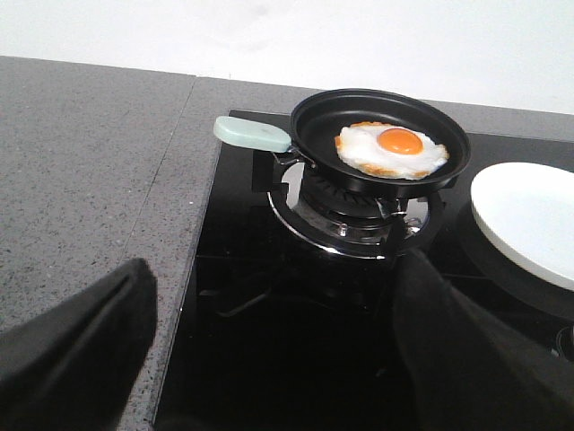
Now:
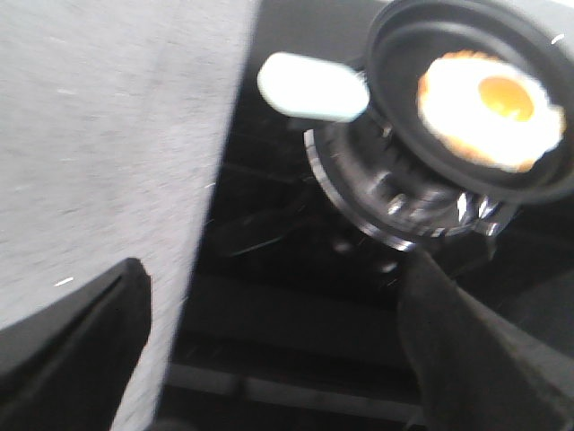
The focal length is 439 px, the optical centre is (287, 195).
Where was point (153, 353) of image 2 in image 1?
[162, 346]
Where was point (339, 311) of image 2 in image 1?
[309, 305]
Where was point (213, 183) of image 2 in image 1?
[200, 235]
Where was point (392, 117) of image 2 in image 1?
[313, 152]
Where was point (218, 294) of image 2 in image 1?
[210, 303]
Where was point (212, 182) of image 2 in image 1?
[200, 235]
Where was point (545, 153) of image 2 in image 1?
[437, 167]
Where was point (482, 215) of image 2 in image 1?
[397, 211]
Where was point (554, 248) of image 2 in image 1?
[482, 249]
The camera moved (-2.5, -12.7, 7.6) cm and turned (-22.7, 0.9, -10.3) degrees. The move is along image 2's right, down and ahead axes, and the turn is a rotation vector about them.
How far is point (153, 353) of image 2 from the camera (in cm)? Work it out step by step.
Match in image 1: (162, 346)
Lens distortion: small
Corrected for the turn = (162, 346) rotated by (22.7, -0.9, 10.3) degrees = (151, 144)
Disparity in y = 144 - 353 = -209 px
Pixels from centre = 144 - 195 = -51 px
Depth = (focal length * move down - pixels from centre * move ahead) / disparity = (439 * (-12.7) - (-51) * 7.6) / (-209) = (-5575.3 - (-387.6)) / (-209) = -5187.7 / (-209) = 24.8 cm
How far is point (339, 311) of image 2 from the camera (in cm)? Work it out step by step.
Match in image 1: (309, 305)
Lens distortion: small
Corrected for the turn = (309, 305) rotated by (22.7, -0.9, 10.3) degrees = (298, 131)
Disparity in y = 131 - 311 = -180 px
Pixels from centre = 131 - 195 = -64 px
Depth = (focal length * move down - pixels from centre * move ahead) / disparity = (439 * (-12.7) - (-64) * 7.6) / (-180) = (-5575.3 - (-486.4)) / (-180) = -5088.9 / (-180) = 28.3 cm
